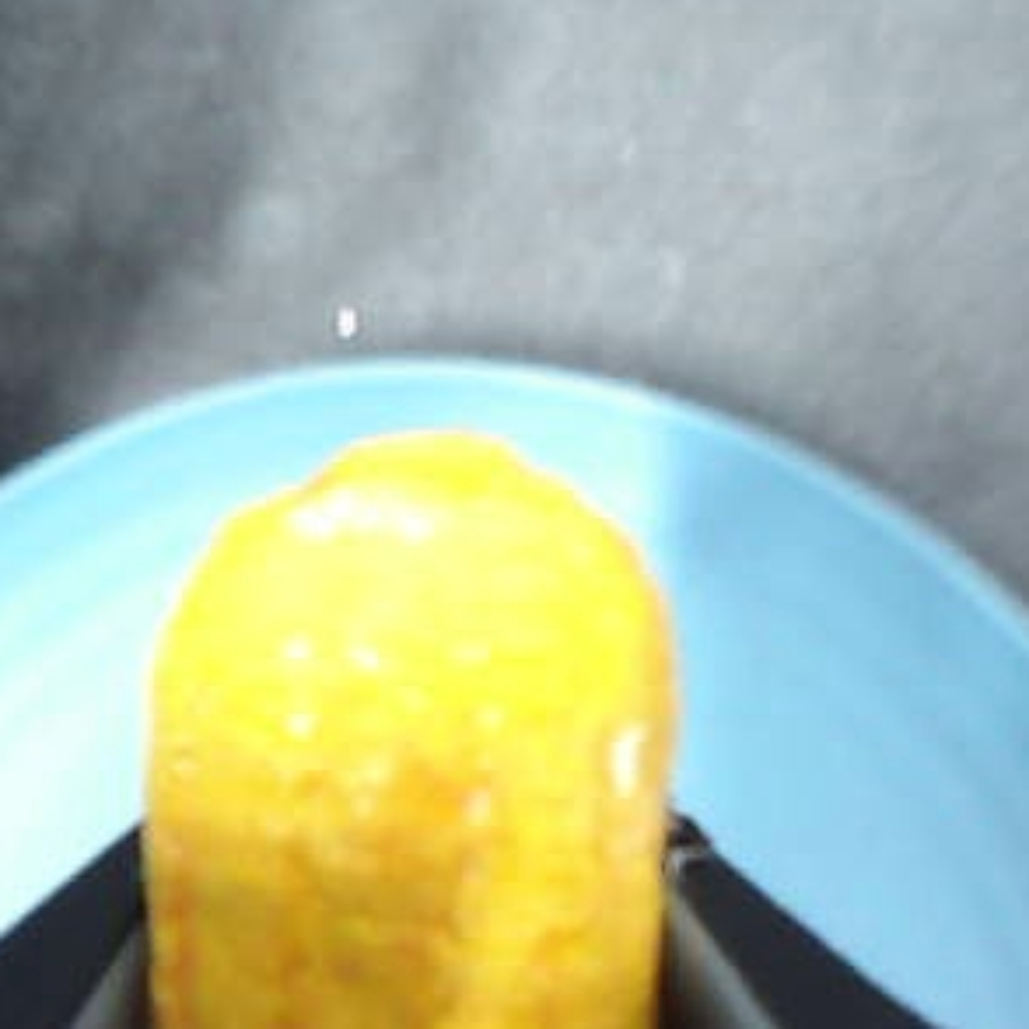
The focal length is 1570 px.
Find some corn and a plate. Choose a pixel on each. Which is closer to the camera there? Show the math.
Corn: at (414, 677), depth ≈ 9.5 cm
Plate: at (904, 757), depth ≈ 20.4 cm
Compare the depths: 9.5 < 20.4
Closer to the camera: corn
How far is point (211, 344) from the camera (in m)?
0.243
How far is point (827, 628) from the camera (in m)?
0.207
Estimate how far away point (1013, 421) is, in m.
0.221
